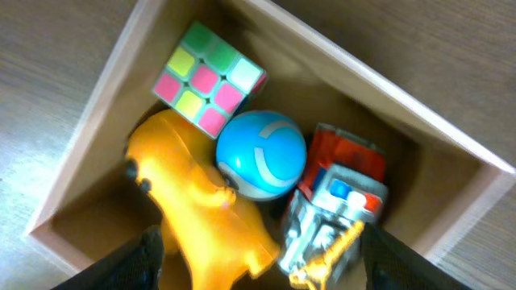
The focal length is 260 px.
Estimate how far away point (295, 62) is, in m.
0.215
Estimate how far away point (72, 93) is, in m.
0.253
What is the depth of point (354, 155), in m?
0.171
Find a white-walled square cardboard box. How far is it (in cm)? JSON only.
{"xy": [450, 178], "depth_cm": 14.3}
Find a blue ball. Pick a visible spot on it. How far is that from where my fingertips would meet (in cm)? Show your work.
Where the fingertips would meet: at (255, 240), depth ≈ 9.5 cm
Blue ball: at (260, 145), depth ≈ 15.6 cm
Ahead = object depth − fingertip depth = 15.6 − 9.5 = 6.1 cm
Right of the fingertips ≈ 0.3 cm
Down from the fingertips ≈ -3.4 cm
Total distance = √(ahead² + right² + down²) = √(6.1² + 0.3² + (-3.4)²) = 7.0 cm
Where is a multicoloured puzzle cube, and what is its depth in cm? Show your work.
Location: (210, 77)
Edges: (172, 54), (240, 105)
Span in the image = √((240 − 172)² + (105 − 54)²) = 85 px
Physical span ≈ 5.6 cm
Depth = focal length × physical span ÷ span in the image = 260 × 5.6 ÷ 85 = 17.1 cm
